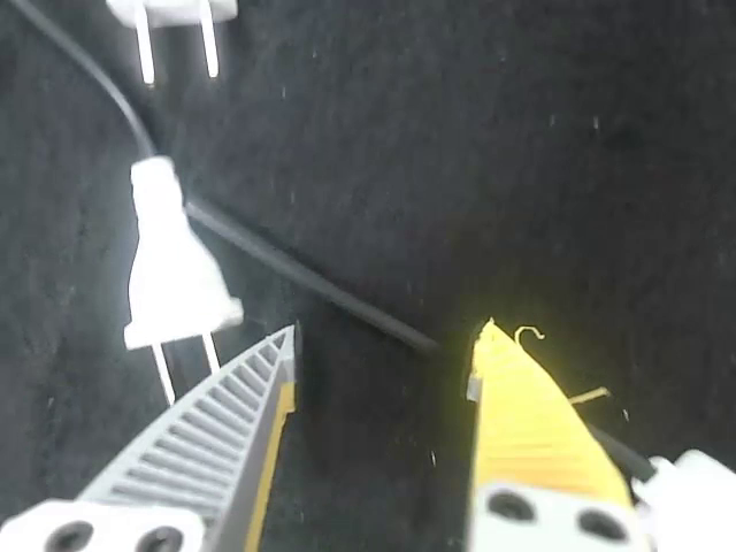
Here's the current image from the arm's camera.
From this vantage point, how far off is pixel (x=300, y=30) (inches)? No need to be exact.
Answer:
5
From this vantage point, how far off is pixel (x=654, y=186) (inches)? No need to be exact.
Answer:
5
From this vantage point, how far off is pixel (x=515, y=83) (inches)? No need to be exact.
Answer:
5
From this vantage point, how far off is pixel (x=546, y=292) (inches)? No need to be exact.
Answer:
5
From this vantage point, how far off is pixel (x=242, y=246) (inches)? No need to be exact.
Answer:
5
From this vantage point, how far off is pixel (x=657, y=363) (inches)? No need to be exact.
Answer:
5
